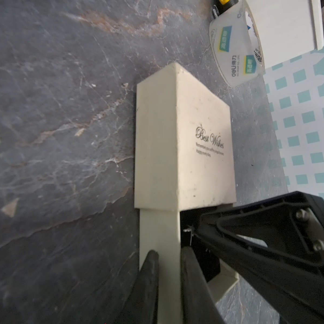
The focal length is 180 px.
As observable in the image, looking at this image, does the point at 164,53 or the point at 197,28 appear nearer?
the point at 164,53

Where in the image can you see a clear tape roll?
[235, 50]

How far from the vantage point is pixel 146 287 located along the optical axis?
7.0cm

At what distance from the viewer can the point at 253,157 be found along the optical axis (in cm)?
33.1

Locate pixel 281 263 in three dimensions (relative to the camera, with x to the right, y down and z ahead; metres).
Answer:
(0.063, 0.050, 0.094)

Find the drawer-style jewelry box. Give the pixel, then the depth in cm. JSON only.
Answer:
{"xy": [199, 145], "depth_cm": 11.7}

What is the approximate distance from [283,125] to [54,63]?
2.199ft

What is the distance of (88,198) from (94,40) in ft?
0.291

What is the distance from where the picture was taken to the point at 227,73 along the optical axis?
0.268 m

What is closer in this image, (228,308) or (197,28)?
(228,308)

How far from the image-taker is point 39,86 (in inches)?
3.36

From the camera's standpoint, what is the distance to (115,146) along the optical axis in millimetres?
111

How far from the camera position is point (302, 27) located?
1.044 feet

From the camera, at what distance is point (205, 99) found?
13.1 centimetres

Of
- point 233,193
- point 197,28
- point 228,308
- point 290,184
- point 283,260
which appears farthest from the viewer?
point 290,184

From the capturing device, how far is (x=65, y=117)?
92 mm

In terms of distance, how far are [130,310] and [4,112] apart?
0.084 meters

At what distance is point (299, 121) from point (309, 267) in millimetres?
607

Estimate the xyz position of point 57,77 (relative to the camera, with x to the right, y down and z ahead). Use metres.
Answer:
(-0.052, -0.040, 0.092)
